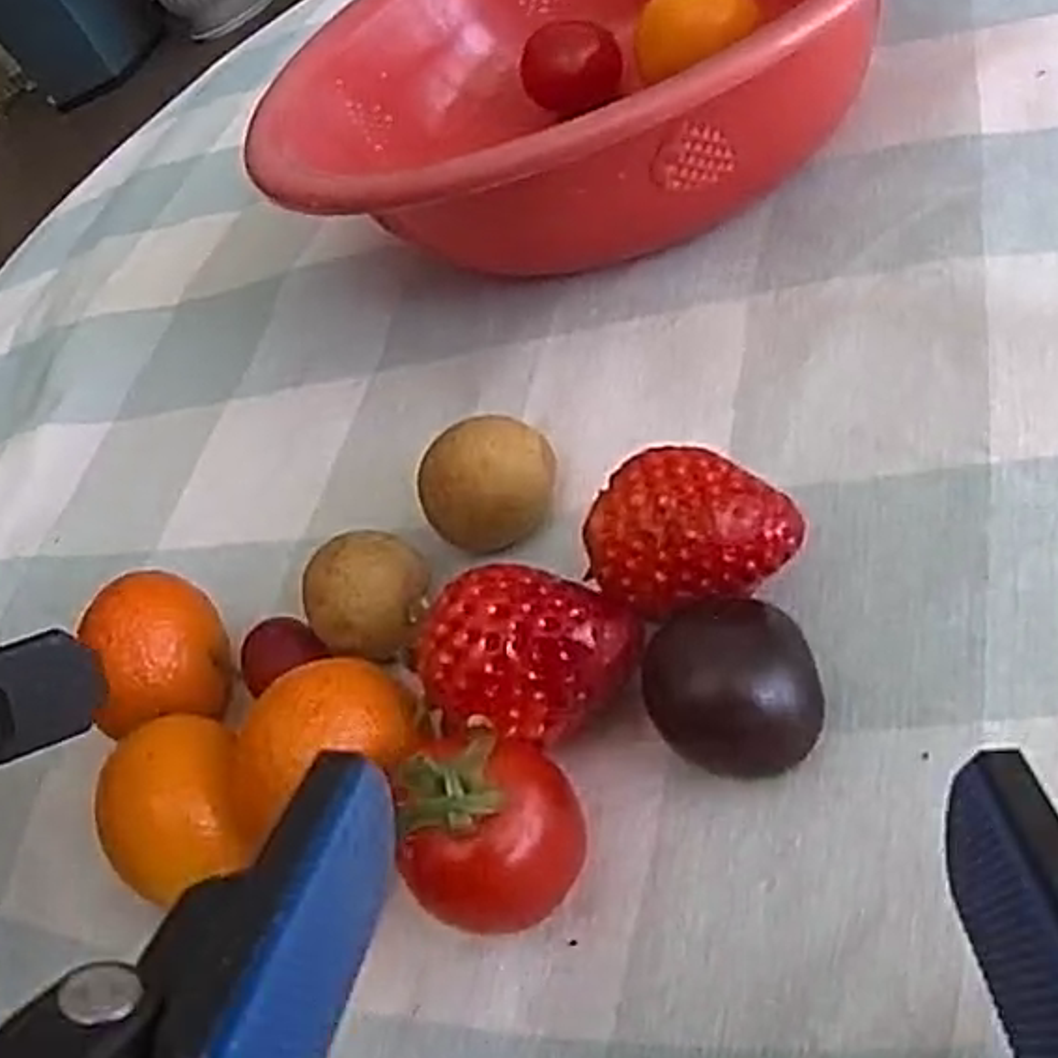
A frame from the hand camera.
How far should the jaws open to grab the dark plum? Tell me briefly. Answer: To fit around the dark plum, the fingers should spread 2.7 cm.
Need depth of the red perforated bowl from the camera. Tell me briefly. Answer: The z-distance from the camera to the red perforated bowl is 22.7 cm.
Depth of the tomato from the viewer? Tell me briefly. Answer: The tomato has a depth from the camera of 16.3 cm.
